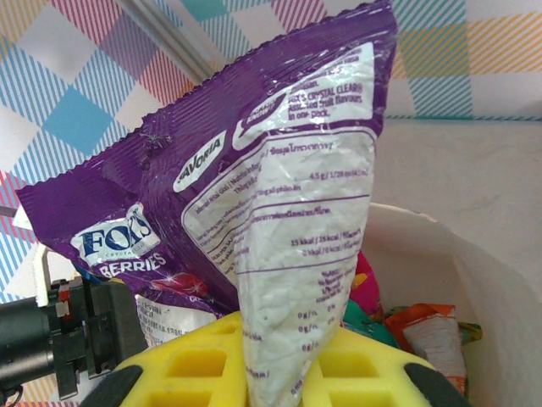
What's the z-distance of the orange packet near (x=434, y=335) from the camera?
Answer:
34.1 cm.
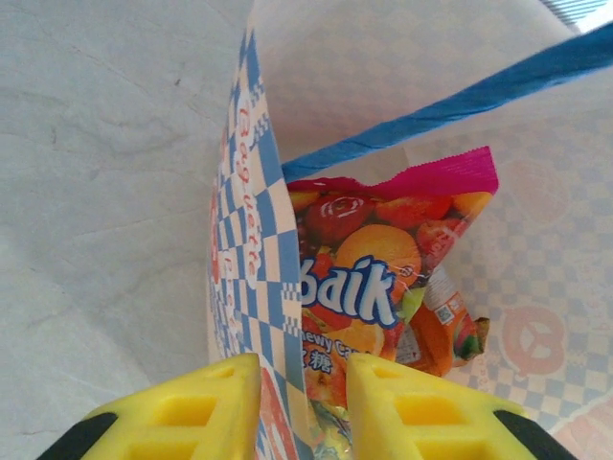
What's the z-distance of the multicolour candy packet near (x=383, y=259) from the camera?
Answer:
19.1 cm.
